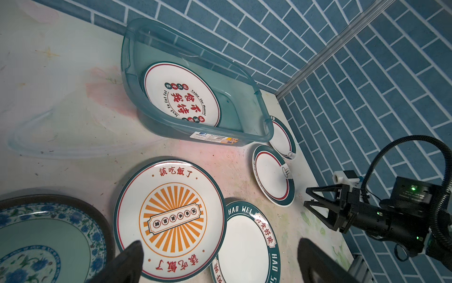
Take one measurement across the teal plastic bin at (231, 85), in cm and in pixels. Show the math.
Actual size ≈ 35.3 cm
Edges: (121, 58), (271, 137)
Apparent size = √((271 − 121)² + (137 − 58)²) = 170 px
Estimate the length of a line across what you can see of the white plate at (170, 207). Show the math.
Actual size ≈ 17.9 cm
Edges: (114, 226), (224, 215)
Apparent size = √((224 − 114)² + (226 − 215)²) = 111 px
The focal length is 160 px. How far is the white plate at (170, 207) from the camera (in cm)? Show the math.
Distance = focal length × actual size / apparent size = 160 × 17.9 / 111 = 25.8 cm
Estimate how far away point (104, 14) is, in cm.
36.5
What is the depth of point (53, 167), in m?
0.214
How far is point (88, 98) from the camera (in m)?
0.277
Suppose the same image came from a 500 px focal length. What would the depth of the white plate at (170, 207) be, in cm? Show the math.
Distance = focal length × actual size / apparent size = 500 × 17.9 / 111 = 80.6 cm
